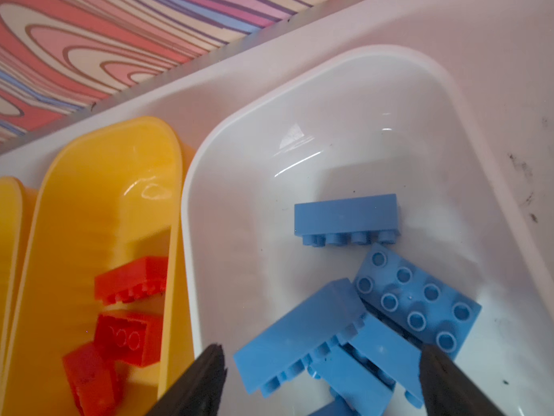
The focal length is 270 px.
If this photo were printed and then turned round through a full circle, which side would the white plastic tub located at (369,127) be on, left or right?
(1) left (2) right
2
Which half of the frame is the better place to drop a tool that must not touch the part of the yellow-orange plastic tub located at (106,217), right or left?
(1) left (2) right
2
